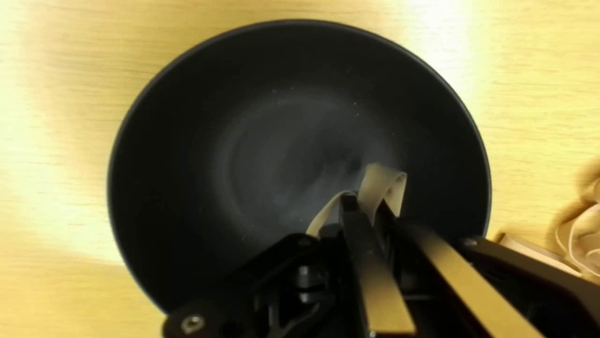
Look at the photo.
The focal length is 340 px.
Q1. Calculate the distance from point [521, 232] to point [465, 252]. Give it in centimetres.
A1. 14.6 centimetres.

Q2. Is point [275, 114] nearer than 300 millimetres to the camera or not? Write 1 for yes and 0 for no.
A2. 1

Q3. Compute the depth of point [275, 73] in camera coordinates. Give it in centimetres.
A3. 17.1 centimetres.

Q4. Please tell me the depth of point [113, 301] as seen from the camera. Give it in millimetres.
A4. 255 millimetres.

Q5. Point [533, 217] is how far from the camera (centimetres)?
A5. 22.7 centimetres.

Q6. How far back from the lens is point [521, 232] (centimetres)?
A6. 23.1 centimetres.

